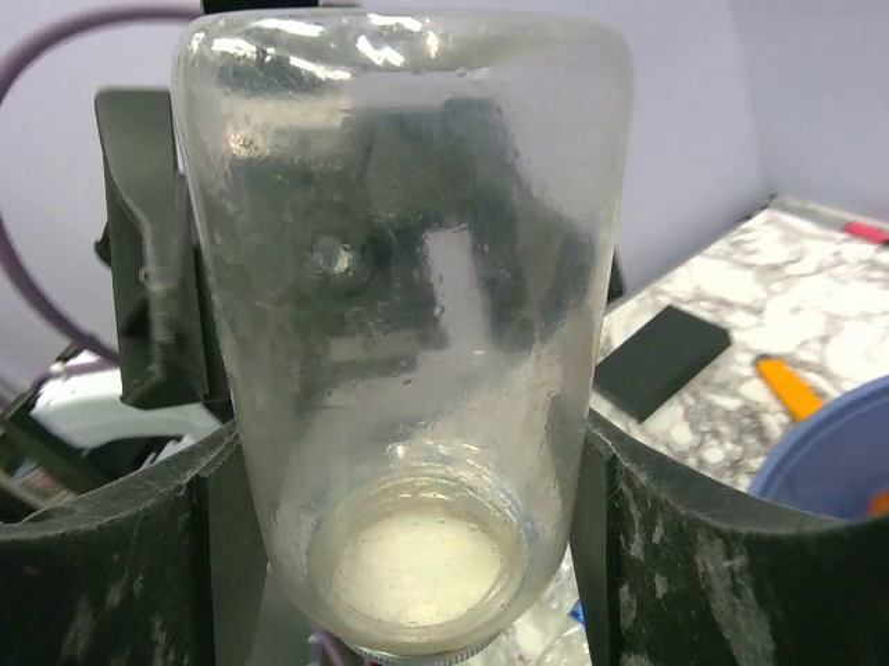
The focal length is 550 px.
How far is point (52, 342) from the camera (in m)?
0.645
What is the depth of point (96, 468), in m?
0.429
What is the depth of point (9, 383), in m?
0.650
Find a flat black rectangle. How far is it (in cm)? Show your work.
Position in the image: (664, 358)
Endpoints: (610, 401), (704, 320)
Size in pixels = √((704 − 610)² + (401 − 320)²) = 124 px
True size ≈ 16.2 cm
Depth = focal length × true size ÷ size in pixels = 550 × 16.2 ÷ 124 = 71.9 cm
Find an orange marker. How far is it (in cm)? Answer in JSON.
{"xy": [789, 389], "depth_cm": 57.6}
